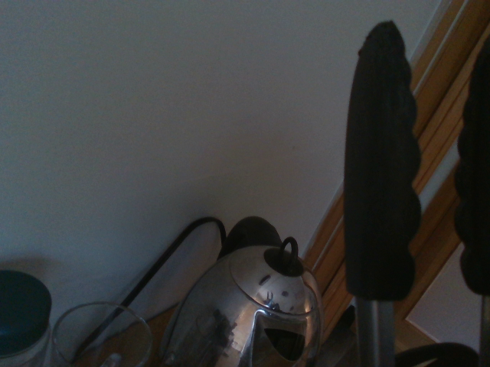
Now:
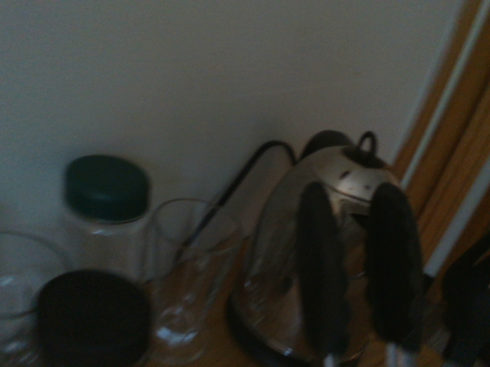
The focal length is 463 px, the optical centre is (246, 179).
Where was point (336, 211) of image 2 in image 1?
[250, 326]
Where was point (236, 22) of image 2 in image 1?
[161, 119]
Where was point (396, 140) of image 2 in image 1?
[330, 200]
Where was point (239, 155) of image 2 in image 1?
[164, 237]
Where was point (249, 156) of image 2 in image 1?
[176, 236]
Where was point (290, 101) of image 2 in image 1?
[220, 181]
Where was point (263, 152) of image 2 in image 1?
[191, 231]
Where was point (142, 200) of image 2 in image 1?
[40, 327]
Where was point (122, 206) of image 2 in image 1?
[16, 338]
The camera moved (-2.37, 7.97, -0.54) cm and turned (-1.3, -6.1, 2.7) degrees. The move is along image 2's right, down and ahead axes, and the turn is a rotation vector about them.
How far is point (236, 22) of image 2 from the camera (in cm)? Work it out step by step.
Same point in image 1: (161, 119)
Lens distortion: small
With the camera's turn undone = (161, 119) rotated by (1.3, 6.1, -2.7) degrees = (208, 112)
Shift in y = 112 - 22 = 90 px
Pixels from centre = 112 - 179 = -67 px
Depth = (focal length * move down - pixels from centre * move ahead) / shift = (463 * 7.97 - (-67) * (-0.54)) / 90 = (3690.11 - 36.18) / 90 = 3653.93 / 90 = 40.6 cm
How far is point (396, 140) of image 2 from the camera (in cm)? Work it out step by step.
Same point in image 1: (330, 200)
Lens distortion: small
With the camera's turn undone = (330, 200) rotated by (1.3, 6.1, -2.7) degrees = (383, 185)
Shift in y = 185 - 140 = 45 px
Pixels from centre = 185 - 179 = 6 px
Depth = (focal length * move down - pixels from centre * move ahead) / shift = (463 * 7.97 - 6 * (-0.54)) / 45 = (3690.11 - (-3.24)) / 45 = 3693.35 / 45 = 82.1 cm
